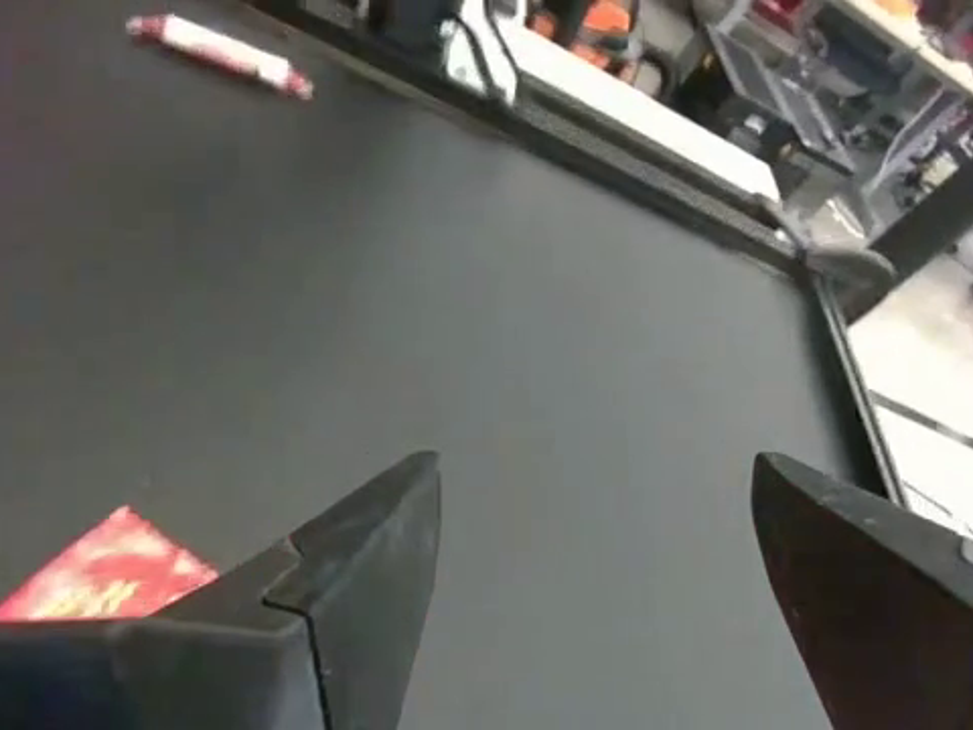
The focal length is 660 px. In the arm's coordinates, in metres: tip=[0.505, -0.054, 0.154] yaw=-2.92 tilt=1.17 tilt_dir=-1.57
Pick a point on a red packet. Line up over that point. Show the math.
Red packet: at (122, 570)
Where the gripper would land: (350, 720)
Error right in the image: about -0.078 m
Error up in the image: about 0.030 m
Image right, in the arm's axes = (cos(yaw), sin(yaw)) = (cos(-2.92), sin(-2.92)) = (-0.976, -0.220)
Image up, in the arm's axes = (-sin(yaw), cos(yaw)) = (0.220, -0.976)
Move = error right * image right + error up * image up = -0.078 * (-0.976, -0.220) + 0.030 * (0.220, -0.976) = (0.083, -0.012) m
Target = tip + move = (0.505, -0.054) + (0.083, -0.012) = (0.588, -0.066) m
Length of the move = sqrt(0.083^2 + (-0.012)^2) = 0.084 m
Lined up before moving (within 0.02 m)? 0.084 >= 0.02, so no
